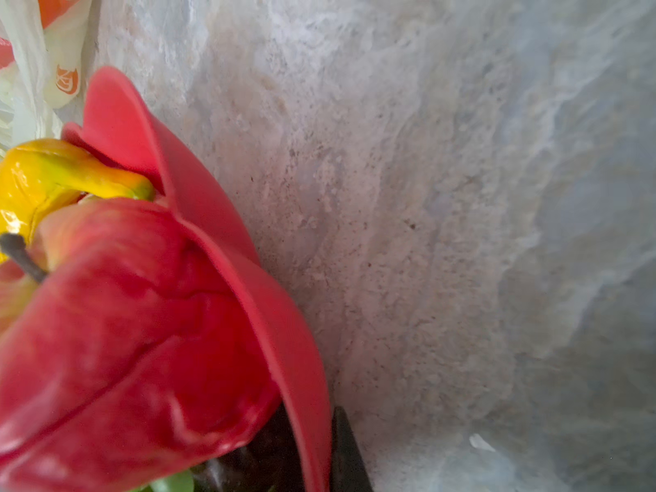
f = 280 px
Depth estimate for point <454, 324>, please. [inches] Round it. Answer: 4 in
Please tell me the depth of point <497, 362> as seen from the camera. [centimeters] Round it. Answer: 8 cm
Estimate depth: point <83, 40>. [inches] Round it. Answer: 9 in
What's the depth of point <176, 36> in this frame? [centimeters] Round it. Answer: 16 cm
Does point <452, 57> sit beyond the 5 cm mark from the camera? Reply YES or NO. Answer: YES
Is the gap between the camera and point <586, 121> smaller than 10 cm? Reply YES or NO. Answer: YES
